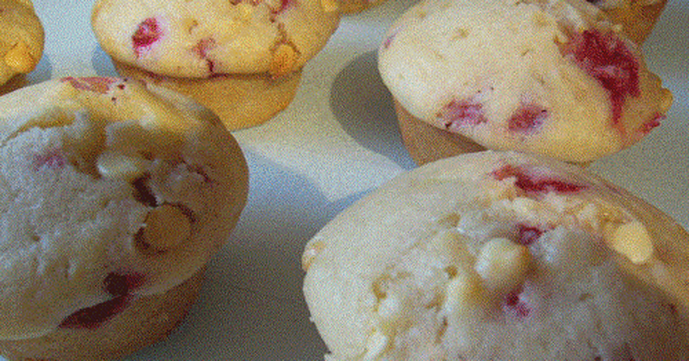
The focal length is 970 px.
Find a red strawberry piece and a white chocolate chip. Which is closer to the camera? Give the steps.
Red strawberry piece: at (607, 65), depth ≈ 25.2 cm
White chocolate chip: at (503, 263), depth ≈ 18.9 cm
Depths: 18.9 < 25.2
Closer: white chocolate chip
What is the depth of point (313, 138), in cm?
28.5
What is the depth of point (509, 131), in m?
0.245
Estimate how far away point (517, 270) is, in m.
0.189
